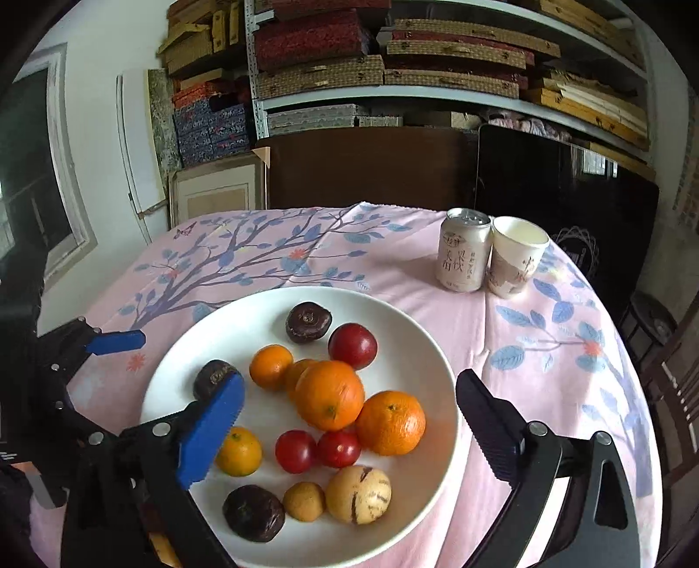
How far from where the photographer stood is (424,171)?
0.934m

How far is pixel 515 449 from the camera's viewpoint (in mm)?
59

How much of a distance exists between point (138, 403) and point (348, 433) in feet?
0.754

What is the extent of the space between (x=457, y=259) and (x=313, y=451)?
245 millimetres

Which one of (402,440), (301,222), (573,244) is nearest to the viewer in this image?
(402,440)

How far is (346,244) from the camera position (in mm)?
416

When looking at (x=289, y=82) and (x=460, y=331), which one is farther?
(x=289, y=82)

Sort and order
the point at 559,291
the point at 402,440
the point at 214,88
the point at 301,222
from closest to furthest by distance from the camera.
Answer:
the point at 402,440 < the point at 559,291 < the point at 301,222 < the point at 214,88

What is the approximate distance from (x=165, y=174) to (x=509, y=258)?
1652mm

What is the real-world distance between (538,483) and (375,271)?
1.067 feet

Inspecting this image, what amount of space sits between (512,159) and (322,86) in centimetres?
77.3

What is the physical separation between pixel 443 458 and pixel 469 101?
3.681 feet

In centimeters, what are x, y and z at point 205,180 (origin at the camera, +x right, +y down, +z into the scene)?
(-72.1, -58.3, 110.4)

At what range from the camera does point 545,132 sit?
2.435 feet

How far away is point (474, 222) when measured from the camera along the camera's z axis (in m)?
0.274

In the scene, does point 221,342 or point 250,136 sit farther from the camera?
point 250,136

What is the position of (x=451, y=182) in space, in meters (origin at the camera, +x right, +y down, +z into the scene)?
(0.388, -0.450, 0.929)

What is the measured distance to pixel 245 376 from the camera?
0.751 ft

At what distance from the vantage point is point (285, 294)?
279mm

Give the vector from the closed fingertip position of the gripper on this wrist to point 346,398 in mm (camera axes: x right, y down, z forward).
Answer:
(-4, 23, 23)

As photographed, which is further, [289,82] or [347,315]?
[289,82]

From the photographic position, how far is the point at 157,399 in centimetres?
17.8

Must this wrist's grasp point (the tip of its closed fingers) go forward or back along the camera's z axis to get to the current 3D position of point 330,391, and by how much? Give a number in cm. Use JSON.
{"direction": "forward", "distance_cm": 2.4}

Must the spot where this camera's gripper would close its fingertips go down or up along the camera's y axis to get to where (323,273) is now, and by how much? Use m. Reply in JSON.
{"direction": "up", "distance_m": 0.070}

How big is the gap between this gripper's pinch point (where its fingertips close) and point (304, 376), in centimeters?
4.8

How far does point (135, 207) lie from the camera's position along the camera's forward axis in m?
1.017

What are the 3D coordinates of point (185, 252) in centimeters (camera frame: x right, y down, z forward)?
(-32.9, -9.1, 45.6)
